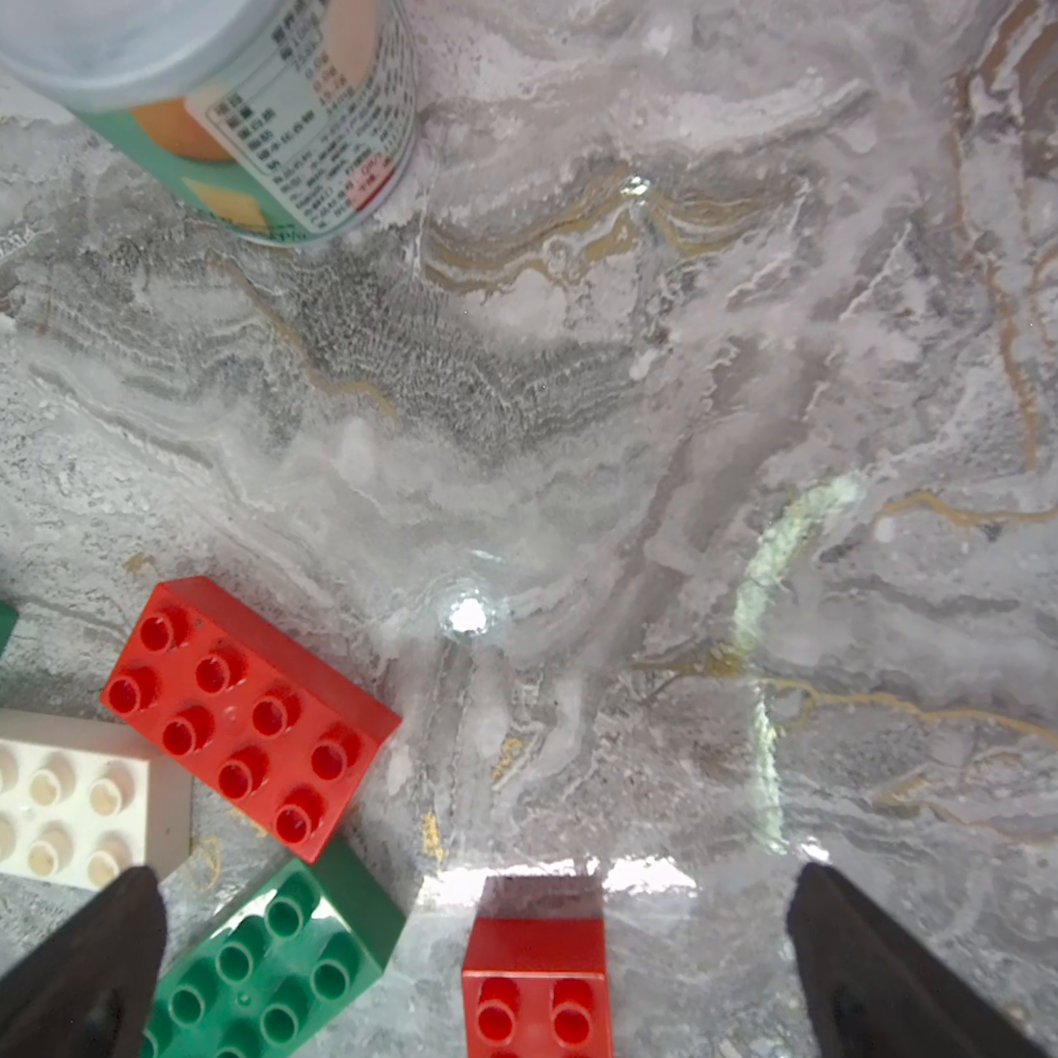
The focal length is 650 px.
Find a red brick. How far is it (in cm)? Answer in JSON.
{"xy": [535, 1012], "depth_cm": 14.0}
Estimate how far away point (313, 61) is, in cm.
11.2
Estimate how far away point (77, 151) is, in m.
0.174
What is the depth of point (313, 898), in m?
0.147
